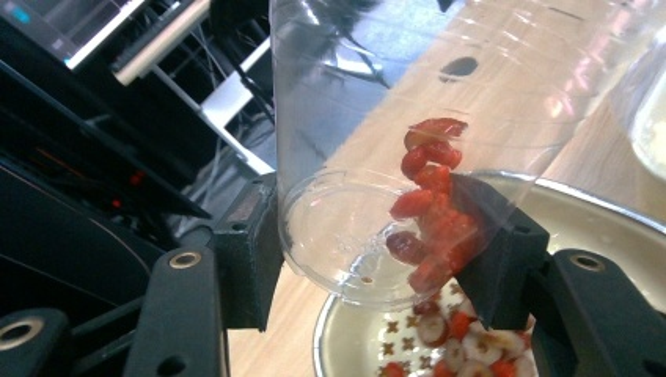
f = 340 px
How far away does the surface at 189,102 sit from the point where this was shot? 5.1 ft
What's the z-distance of the surface at 578,286 from the camera? 0.2 ft
From the surface at 578,286, how far is the surface at 65,77? 5.8 ft
What depth does the camera see the surface at 76,32 at? 4.0 ft
How far are the surface at 228,101 and the surface at 189,102 from each other? 0.6 ft
